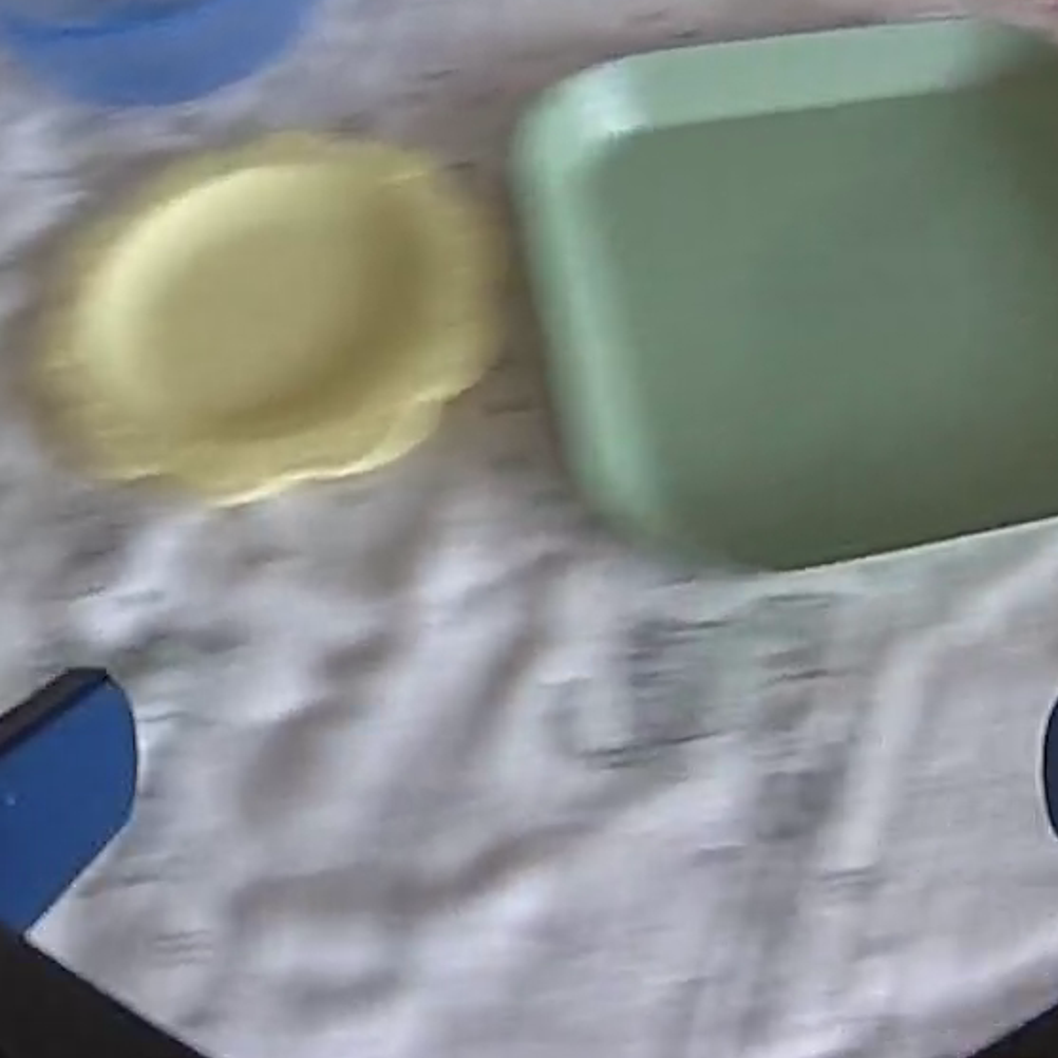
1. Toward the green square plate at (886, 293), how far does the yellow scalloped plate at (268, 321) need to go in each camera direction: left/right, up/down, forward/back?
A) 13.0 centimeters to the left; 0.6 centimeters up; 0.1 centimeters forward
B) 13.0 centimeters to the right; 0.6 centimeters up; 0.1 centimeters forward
B)
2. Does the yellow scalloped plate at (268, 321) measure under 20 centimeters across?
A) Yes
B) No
A)
